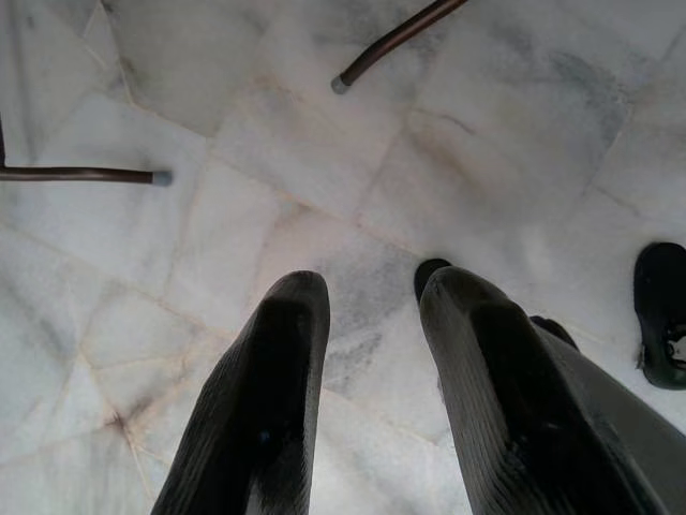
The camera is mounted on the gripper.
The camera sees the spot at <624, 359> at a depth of 23.6in.
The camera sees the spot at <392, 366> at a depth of 25.9in.
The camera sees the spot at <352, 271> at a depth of 26.4in.
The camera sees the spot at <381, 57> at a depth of 23.6in.
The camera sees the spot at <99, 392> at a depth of 30.1in.
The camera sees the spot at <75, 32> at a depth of 32.1in.
